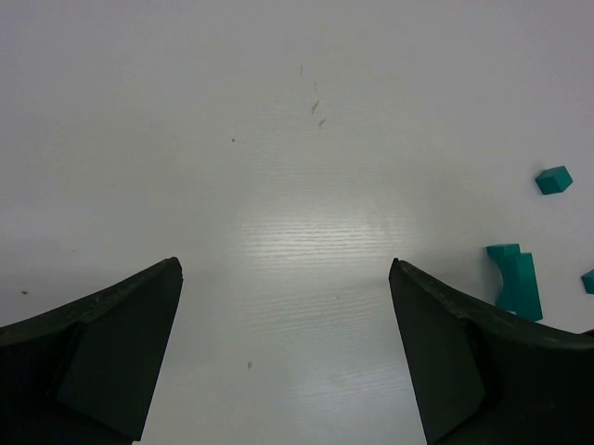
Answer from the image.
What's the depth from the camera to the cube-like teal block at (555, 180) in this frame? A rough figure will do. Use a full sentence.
Looking through the camera, the cube-like teal block at (555, 180) is about 0.45 m away.
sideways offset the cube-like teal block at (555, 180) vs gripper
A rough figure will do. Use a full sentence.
Lining my fingers up with the cube-like teal block at (555, 180) takes a sideways move of 0.32 m to the right.
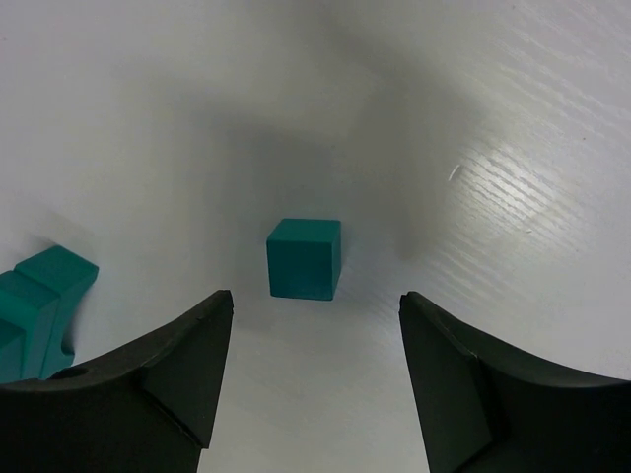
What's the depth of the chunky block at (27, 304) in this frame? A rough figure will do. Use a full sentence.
Looking through the camera, the chunky block at (27, 304) is about 0.16 m away.
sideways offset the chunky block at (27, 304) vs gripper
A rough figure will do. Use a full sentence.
Lining my fingers up with the chunky block at (27, 304) takes a sideways move of 0.12 m to the left.
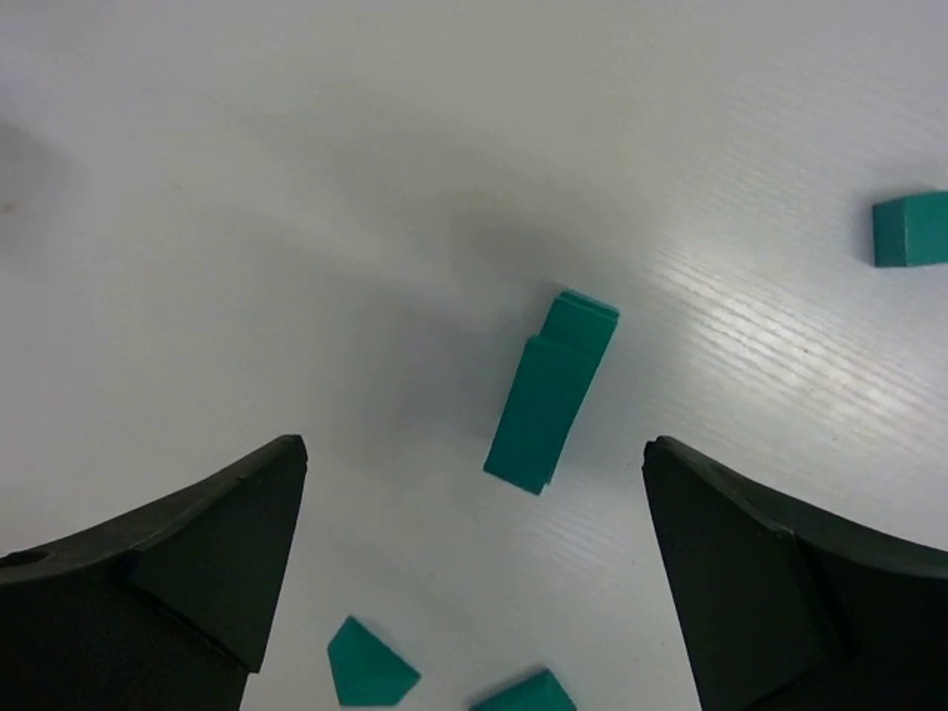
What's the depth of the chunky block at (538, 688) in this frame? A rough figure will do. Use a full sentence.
Looking through the camera, the chunky block at (538, 688) is about 0.27 m away.
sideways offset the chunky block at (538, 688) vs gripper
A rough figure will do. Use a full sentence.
Lining my fingers up with the chunky block at (538, 688) takes a sideways move of 0.03 m to the right.
